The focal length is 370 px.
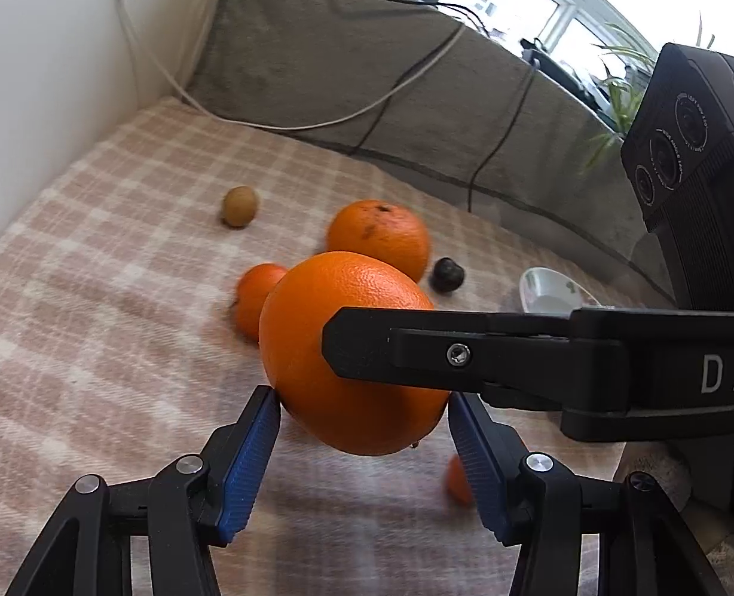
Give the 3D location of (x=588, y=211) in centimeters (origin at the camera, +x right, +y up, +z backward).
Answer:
(31.3, 12.3, -44.2)

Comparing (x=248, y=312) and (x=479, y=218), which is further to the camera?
(x=479, y=218)

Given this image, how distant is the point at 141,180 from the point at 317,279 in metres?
0.211

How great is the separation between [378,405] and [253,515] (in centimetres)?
8.4

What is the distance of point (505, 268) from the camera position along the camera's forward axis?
37.4cm

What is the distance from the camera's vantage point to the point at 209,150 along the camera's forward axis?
294 mm

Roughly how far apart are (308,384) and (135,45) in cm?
33.0

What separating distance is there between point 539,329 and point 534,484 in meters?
0.036

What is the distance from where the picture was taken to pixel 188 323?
0.179 metres

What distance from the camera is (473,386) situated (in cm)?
7.5

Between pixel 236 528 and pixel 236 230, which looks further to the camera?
pixel 236 230

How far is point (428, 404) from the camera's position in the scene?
110 mm

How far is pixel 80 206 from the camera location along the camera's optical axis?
191mm

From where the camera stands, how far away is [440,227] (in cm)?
37.3

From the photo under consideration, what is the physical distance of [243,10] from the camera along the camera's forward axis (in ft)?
0.917

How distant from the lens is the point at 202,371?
0.167m

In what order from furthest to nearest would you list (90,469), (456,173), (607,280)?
1. (607,280)
2. (456,173)
3. (90,469)

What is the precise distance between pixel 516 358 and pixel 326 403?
0.201 ft

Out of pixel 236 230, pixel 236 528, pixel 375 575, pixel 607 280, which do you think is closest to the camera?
pixel 236 528

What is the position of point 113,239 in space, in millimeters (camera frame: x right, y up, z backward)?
(-160, 37, -190)

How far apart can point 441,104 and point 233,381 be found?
1.156 feet

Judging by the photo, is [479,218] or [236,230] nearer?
[236,230]

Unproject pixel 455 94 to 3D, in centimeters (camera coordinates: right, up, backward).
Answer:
(9.8, 22.4, -35.3)
